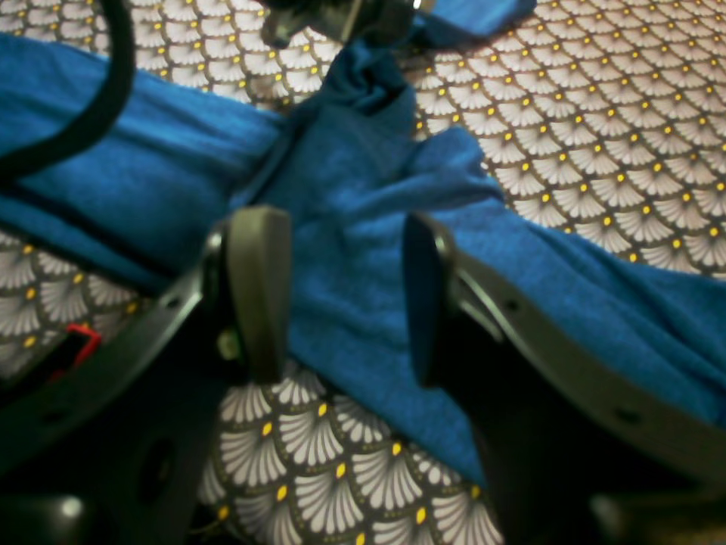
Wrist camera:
**Question:** depth check: the spot at column 557, row 371 vs the spot at column 541, row 266, which is farther
Return JSON.
**Answer:** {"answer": "spot at column 541, row 266"}

**Question:** Camera-to-spot at column 721, row 208 range in millimeters? Return JSON.
**Answer:** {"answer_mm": 273}

**Question:** How far from the camera would you say the spot at column 399, row 90 is in millimeters? Return JSON.
**Answer:** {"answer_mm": 290}

**Question:** What's the depth to the spot at column 507, row 161 in millimeters? Return JSON.
**Answer:** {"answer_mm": 284}

